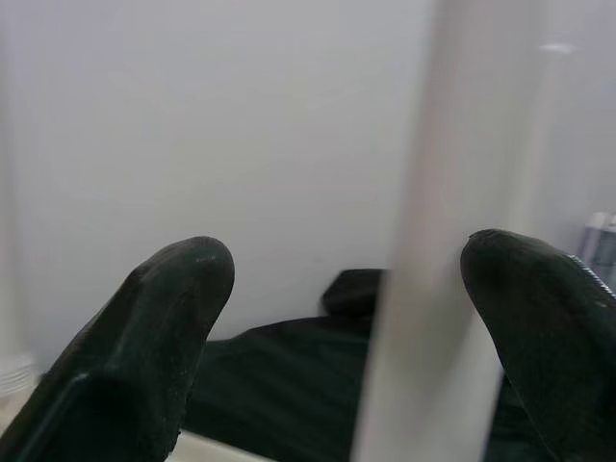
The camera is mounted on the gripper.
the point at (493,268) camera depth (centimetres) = 8.7
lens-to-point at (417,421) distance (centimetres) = 10.9
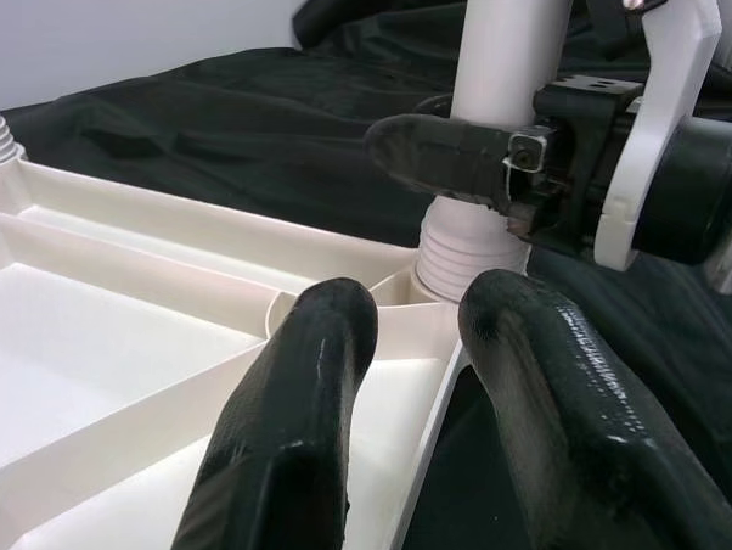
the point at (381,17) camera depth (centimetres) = 75.9
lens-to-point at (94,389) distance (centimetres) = 22.2
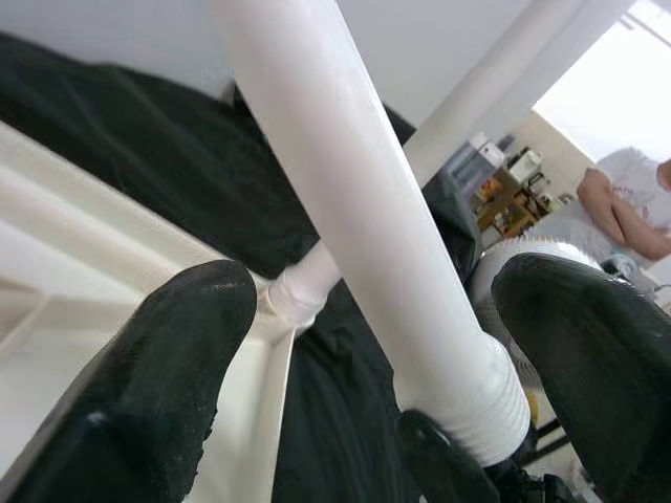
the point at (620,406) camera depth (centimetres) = 6.5
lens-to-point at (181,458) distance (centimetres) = 6.7
